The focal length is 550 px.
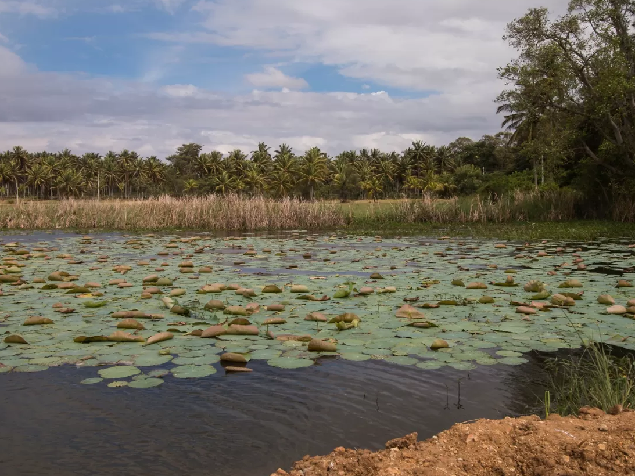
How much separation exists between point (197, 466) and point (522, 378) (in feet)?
7.34

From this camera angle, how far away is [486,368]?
3.82 meters

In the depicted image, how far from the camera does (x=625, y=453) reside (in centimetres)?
200

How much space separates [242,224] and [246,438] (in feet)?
60.0

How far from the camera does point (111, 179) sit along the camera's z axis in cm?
7920

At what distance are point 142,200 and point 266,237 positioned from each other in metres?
9.50

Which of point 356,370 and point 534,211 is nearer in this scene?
point 356,370

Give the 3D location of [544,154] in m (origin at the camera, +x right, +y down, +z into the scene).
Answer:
(8.65, -3.20, 20.63)

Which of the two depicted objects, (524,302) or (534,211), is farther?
(534,211)

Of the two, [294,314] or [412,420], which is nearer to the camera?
[412,420]

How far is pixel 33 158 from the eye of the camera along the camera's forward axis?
8133cm

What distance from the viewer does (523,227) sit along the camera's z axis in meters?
18.5

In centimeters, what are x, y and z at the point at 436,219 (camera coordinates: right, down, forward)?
(488, -77, 2227)

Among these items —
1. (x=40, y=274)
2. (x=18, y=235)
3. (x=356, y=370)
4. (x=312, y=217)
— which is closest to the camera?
(x=356, y=370)

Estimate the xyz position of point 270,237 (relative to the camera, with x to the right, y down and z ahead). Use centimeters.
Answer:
(-139, -1, 1627)

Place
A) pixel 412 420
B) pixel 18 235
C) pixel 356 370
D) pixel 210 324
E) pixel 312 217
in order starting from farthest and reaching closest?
pixel 312 217
pixel 18 235
pixel 210 324
pixel 356 370
pixel 412 420

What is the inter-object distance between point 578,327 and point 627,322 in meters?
0.49

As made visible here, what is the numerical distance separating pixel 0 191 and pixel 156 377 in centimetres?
8246

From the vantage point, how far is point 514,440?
217 cm

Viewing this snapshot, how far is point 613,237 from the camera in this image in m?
14.5

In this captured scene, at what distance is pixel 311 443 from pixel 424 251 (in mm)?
9064

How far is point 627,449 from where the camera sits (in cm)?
202

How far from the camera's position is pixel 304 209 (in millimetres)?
21587
